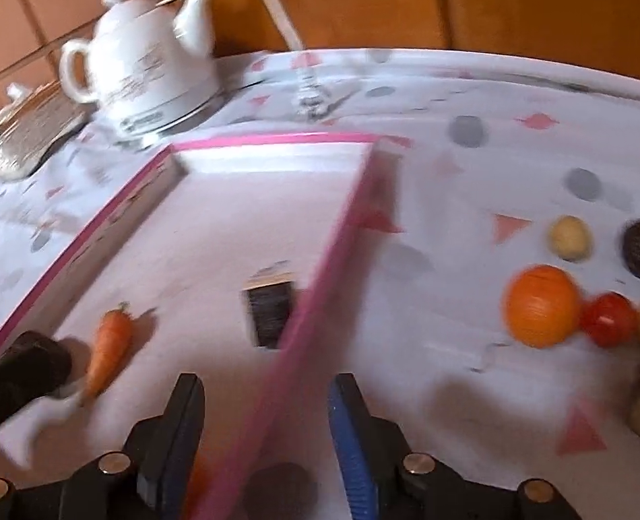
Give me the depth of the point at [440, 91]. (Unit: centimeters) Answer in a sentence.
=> That's 37.1 cm.
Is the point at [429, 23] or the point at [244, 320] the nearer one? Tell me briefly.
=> Looks like the point at [244, 320].
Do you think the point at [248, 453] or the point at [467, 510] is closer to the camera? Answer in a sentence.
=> It's the point at [467, 510].
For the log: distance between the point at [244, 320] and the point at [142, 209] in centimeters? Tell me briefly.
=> ~16.3 cm
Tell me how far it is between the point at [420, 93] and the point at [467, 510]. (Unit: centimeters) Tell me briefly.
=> About 38.5 cm, straight-line.
